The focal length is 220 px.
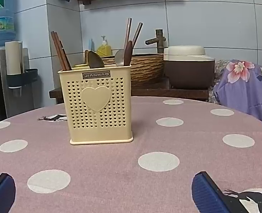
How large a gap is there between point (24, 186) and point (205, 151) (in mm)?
316

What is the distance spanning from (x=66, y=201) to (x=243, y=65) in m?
0.883

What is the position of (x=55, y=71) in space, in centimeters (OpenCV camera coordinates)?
(-41.5, -19.8, 116.8)

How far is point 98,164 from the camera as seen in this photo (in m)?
0.366

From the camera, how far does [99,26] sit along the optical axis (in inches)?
55.95

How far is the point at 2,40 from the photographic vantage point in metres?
0.990

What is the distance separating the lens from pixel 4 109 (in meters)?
0.984

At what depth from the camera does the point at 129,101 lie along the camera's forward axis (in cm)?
43.2

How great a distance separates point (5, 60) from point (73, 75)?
2.498 feet

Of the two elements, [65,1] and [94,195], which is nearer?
[94,195]

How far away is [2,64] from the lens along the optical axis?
94.0 centimetres

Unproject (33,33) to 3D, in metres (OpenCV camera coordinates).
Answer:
(-0.533, -0.415, 1.107)

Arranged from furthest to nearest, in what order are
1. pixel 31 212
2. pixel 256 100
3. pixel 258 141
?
1. pixel 256 100
2. pixel 258 141
3. pixel 31 212

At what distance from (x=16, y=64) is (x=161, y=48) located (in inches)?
32.40

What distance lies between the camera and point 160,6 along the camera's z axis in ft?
4.262

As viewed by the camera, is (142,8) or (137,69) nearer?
(137,69)

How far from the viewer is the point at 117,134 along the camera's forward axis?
1.471 feet
